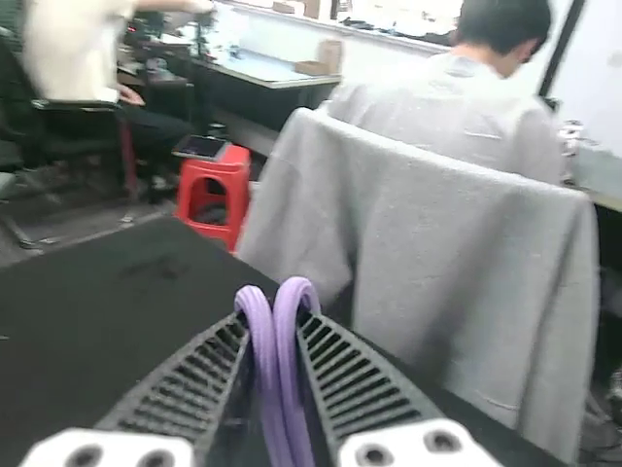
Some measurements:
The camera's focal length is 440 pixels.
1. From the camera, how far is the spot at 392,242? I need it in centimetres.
I'd estimate 67.4 centimetres.
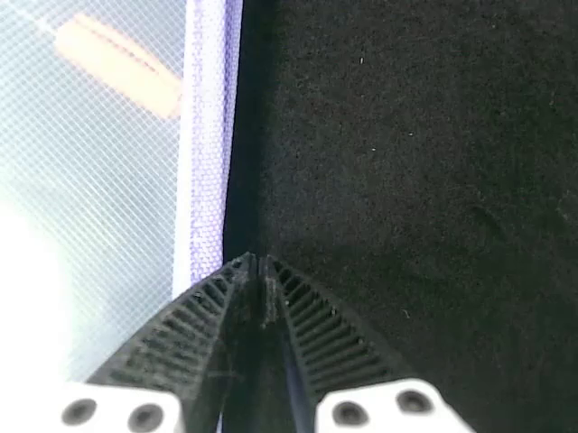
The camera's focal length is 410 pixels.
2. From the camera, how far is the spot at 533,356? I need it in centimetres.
I'd estimate 14.9 centimetres.
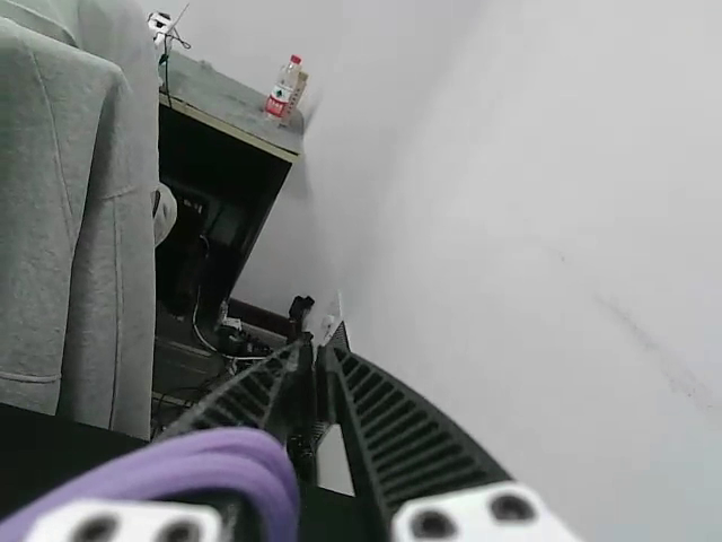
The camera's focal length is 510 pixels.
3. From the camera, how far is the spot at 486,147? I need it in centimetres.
I'd estimate 92.2 centimetres.
